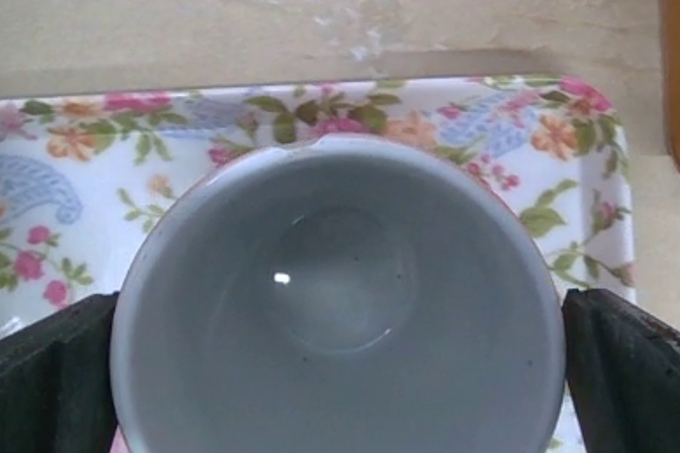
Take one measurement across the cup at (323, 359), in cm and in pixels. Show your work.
Actual span: about 7.3 cm
Edge pixels: (112, 354), (561, 365)
Apparent span = sqrt((561 - 112)^2 + (365 - 354)^2) = 449 px
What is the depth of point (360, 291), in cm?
17.2
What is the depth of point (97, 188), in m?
0.23
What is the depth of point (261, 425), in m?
0.15
